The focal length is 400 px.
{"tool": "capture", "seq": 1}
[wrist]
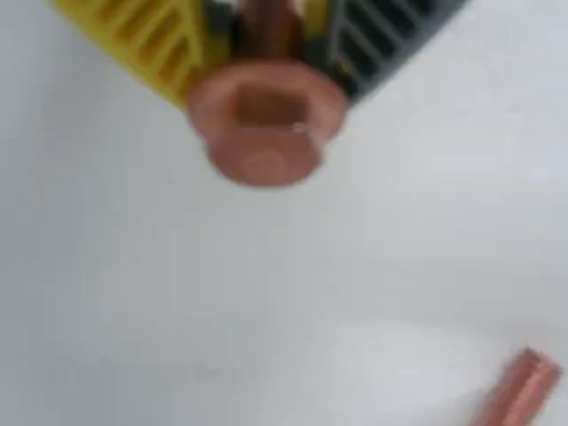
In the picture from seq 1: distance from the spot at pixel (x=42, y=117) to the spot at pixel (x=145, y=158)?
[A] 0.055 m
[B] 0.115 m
[A]
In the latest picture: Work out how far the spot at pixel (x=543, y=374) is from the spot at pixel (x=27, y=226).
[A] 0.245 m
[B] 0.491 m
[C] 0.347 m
[A]
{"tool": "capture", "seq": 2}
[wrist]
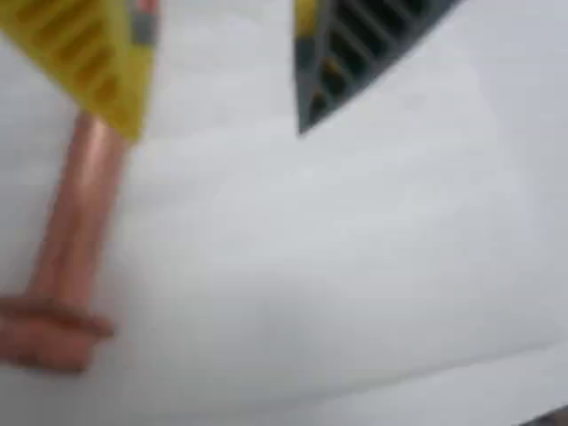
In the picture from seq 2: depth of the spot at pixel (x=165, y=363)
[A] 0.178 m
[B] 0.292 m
[A]
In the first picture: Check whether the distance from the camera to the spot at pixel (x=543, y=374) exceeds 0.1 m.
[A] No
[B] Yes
[B]
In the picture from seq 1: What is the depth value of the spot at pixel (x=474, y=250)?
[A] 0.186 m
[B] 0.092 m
[A]
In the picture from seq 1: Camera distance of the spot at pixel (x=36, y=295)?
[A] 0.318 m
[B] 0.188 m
[B]
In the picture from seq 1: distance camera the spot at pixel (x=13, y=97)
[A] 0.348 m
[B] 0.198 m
[B]
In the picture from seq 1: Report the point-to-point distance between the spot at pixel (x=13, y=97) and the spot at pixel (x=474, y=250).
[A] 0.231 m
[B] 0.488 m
[A]
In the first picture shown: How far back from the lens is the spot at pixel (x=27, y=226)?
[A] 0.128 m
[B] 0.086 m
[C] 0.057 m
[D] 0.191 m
[D]
